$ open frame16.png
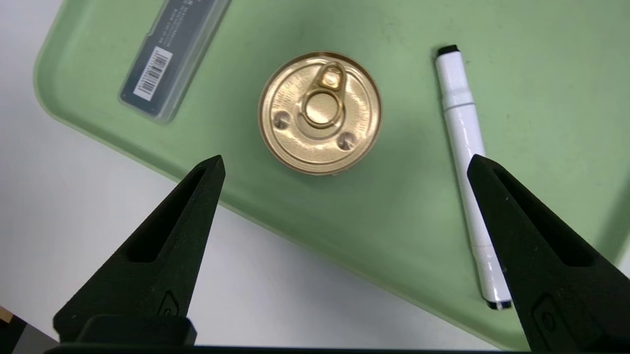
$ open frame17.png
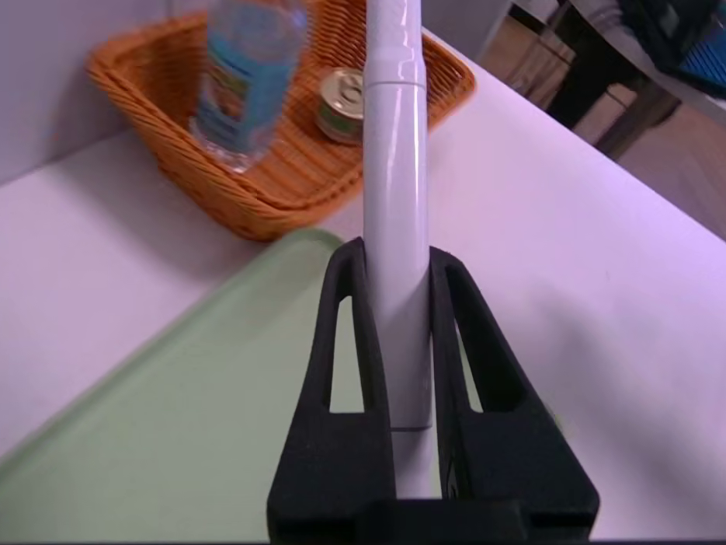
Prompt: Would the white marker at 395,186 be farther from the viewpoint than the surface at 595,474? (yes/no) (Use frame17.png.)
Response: no

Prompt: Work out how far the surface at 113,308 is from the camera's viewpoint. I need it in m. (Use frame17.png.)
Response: 0.327m, roughly.

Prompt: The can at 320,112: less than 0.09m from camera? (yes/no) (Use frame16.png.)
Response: no

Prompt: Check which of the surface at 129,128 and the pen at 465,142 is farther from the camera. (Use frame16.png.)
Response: The surface at 129,128 sits farther back.

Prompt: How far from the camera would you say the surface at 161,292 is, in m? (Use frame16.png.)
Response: Its depth is about 0.072m.

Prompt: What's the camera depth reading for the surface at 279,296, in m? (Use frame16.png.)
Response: About 0.206m from the camera.

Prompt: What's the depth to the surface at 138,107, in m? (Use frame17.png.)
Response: Maybe 0.315m.

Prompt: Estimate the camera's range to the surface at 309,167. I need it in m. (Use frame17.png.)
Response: About 0.451m from the camera.

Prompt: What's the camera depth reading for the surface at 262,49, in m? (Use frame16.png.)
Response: About 0.212m from the camera.

